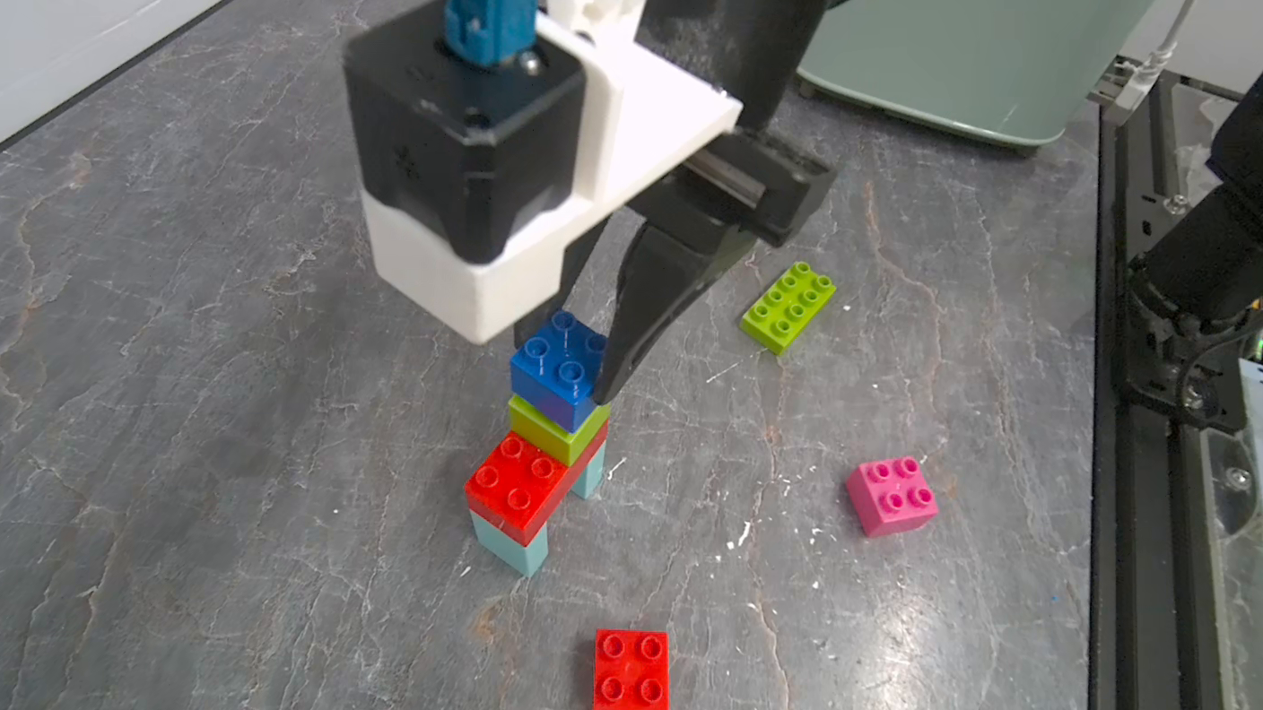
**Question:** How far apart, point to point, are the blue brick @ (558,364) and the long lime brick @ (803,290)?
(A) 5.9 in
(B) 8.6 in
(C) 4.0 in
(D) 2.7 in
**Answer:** B

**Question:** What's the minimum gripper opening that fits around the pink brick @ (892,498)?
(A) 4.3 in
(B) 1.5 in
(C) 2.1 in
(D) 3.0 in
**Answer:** B

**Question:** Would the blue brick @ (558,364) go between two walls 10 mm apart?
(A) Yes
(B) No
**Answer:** B

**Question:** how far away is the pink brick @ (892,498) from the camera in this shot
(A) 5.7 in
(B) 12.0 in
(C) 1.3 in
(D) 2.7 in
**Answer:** B

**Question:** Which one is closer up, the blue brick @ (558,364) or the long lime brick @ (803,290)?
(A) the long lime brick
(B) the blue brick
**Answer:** B

